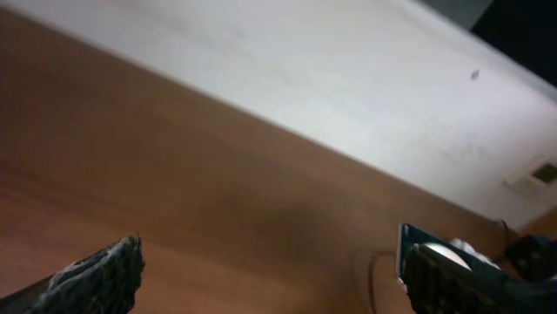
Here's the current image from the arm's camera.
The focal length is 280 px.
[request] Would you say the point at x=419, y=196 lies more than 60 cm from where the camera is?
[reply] Yep
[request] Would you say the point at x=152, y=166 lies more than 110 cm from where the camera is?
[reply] Nope
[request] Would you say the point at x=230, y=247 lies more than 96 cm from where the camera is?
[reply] Nope
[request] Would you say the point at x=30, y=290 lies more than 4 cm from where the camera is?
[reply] Yep
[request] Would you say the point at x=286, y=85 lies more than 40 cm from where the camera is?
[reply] Yep
